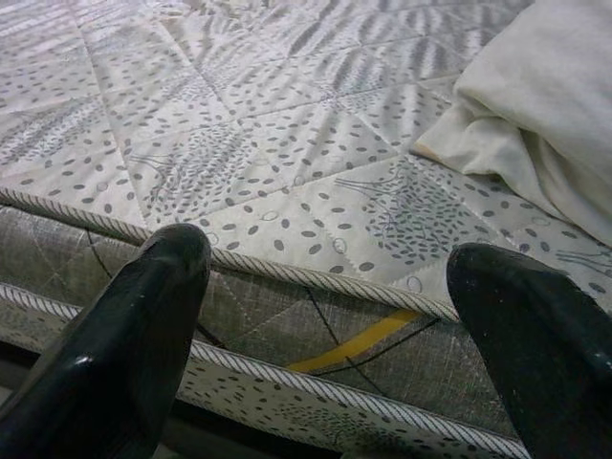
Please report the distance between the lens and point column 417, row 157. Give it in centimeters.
About 30.7 cm
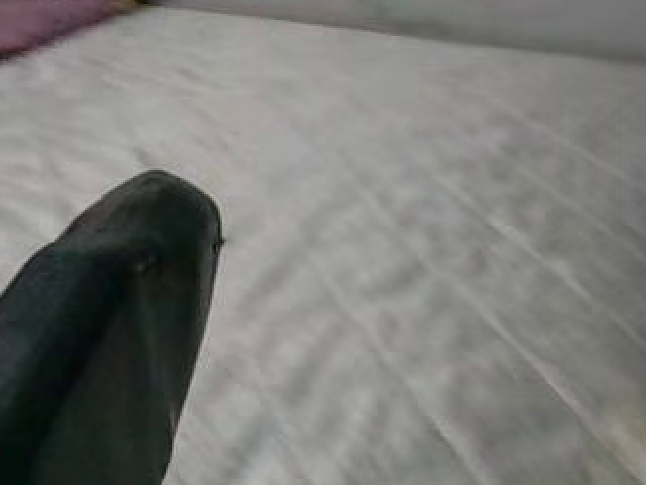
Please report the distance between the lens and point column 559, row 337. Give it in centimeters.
About 61.6 cm
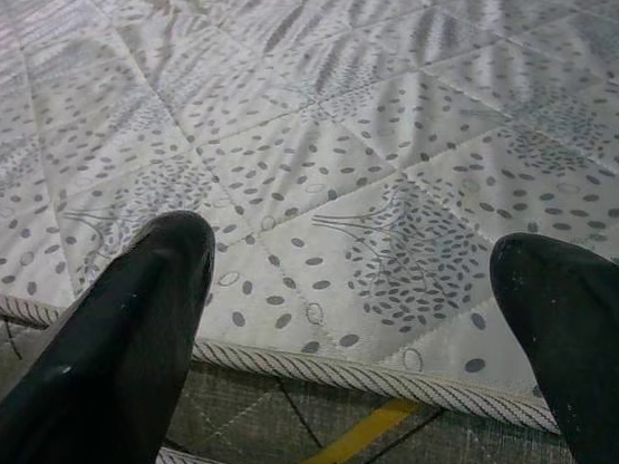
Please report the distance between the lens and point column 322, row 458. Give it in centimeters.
About 20.1 cm
